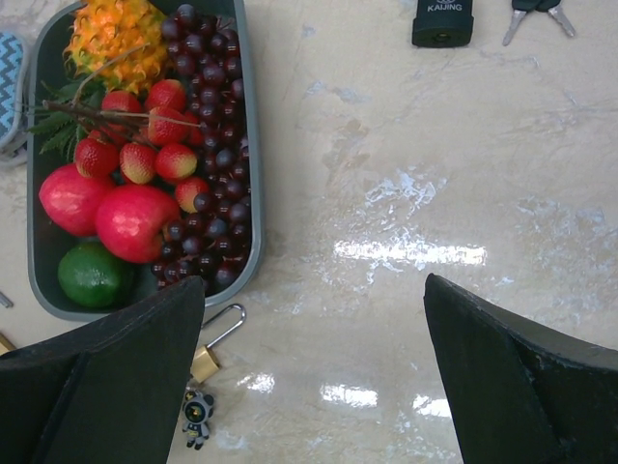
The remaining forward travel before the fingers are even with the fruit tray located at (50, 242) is 17.1 centimeters.
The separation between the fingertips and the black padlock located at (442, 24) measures 32.9 centimeters.
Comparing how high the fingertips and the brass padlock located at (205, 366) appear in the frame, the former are higher.
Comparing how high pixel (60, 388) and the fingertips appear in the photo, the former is lower.
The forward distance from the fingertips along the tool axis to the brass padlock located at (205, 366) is 6.2 centimeters.
